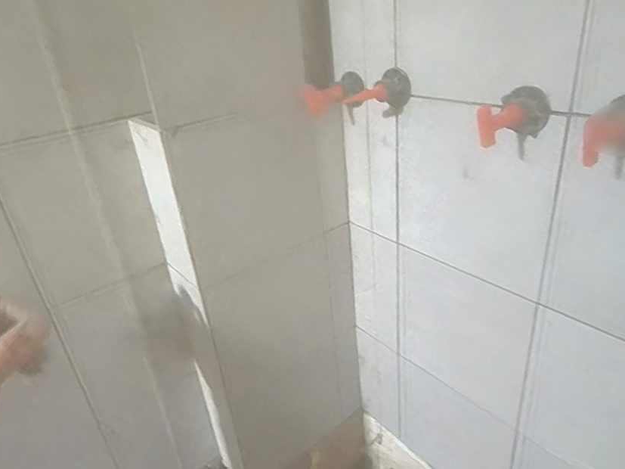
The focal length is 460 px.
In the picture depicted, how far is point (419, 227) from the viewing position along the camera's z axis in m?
0.44

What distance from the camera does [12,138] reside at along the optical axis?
14.32 inches

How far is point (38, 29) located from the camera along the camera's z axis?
357 mm

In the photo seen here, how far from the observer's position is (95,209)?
0.42 m

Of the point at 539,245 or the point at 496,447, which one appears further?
the point at 496,447

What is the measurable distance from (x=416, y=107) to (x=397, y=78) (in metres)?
0.03

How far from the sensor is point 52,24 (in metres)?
0.36

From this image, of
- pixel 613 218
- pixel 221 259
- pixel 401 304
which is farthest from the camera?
pixel 401 304

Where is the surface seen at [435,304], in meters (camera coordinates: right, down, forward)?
(0.126, 0.071, 0.460)

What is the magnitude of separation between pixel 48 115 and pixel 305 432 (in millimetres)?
465

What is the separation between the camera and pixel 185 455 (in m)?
0.57

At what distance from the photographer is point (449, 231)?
41.4 cm

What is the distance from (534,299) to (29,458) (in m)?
0.49

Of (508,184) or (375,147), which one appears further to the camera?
(375,147)

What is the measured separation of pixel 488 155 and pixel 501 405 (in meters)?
0.24

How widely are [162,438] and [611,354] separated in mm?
478

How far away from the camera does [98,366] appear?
1.539 feet

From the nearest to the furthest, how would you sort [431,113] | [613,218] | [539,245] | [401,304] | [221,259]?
[613,218] → [539,245] → [431,113] → [221,259] → [401,304]

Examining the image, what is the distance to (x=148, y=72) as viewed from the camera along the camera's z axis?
1.120 ft

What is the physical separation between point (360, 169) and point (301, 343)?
22.1cm

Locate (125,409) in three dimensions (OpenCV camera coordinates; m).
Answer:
(-0.205, 0.192, 0.505)

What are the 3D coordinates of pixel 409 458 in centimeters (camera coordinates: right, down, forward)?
(13.0, 29.7, 60.1)
